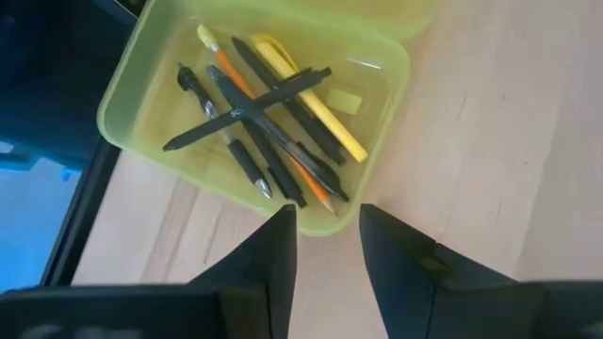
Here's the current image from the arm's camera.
Prompt: Estimate the distance from the camera to the surface at x=317, y=97. Give it in centimeters. Digits only.
Response: 23.3

Prompt: depth check: the surface at x=95, y=270 vs the surface at x=361, y=249, which is farther
Response: surface at x=95, y=270

Prompt: nearer the camera? the surface at x=83, y=47 or the surface at x=125, y=246
Response: surface at x=125, y=246

